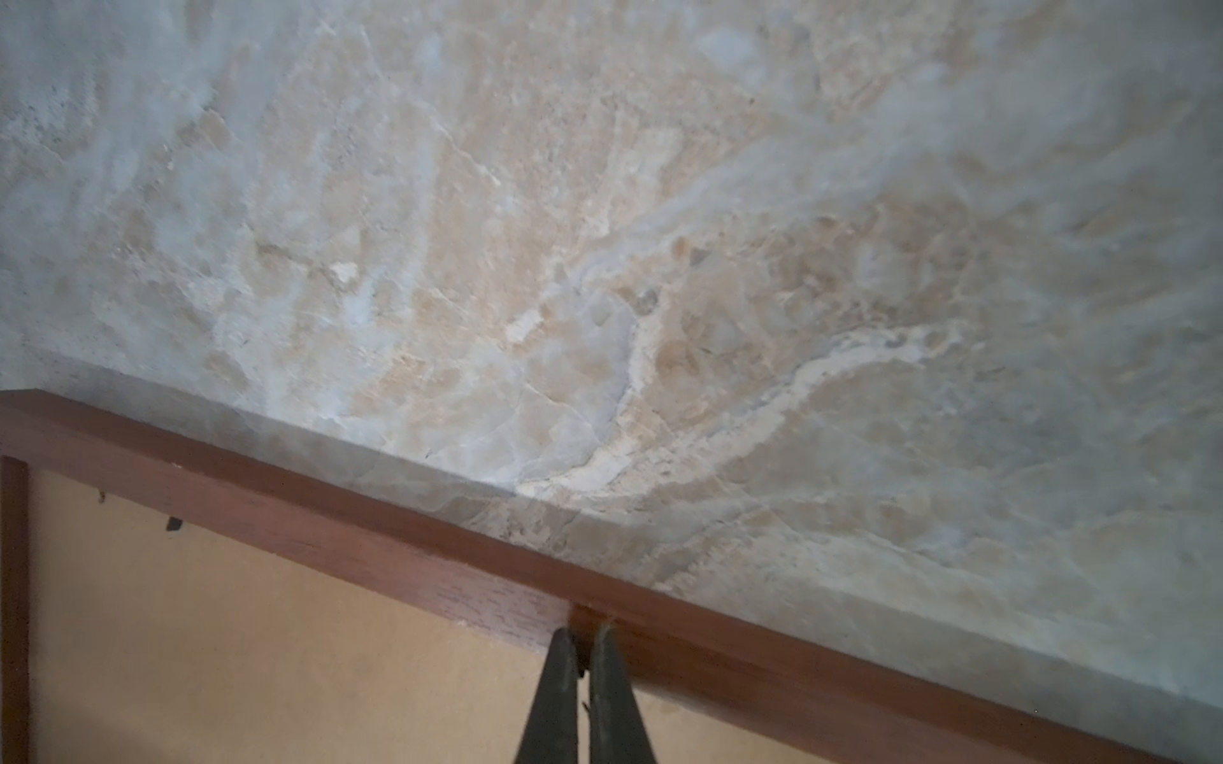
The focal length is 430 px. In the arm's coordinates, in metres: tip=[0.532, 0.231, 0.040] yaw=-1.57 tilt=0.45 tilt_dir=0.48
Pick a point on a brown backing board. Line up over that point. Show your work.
Brown backing board: at (847, 709)
Going straight down, the gripper lands at: (600, 616)
Error right in the picture ≈ 0.054 m
Error up in the picture ≈ -0.007 m
Picture right, in the arm's axes = (cos(yaw), sin(yaw)) = (cos(-1.57), sin(-1.57)) = (0.001, -1.000)
Picture up, in the arm's axes = (-sin(yaw), cos(yaw)) = (1.000, 0.001)
Move = error right × picture right + error up × picture up = 0.054 × (0.001, -1.000) + (-0.007) × (1.000, 0.001) = (-0.007, -0.054) m
Target = tip + move = (0.532, 0.231) + (-0.007, -0.054) = (0.525, 0.177) m
Distance to move = √((-0.007)² + (-0.054)²) = 0.054 m
Lined up before the move (within 0.02 m)? 0.054 ≥ 0.02, so no
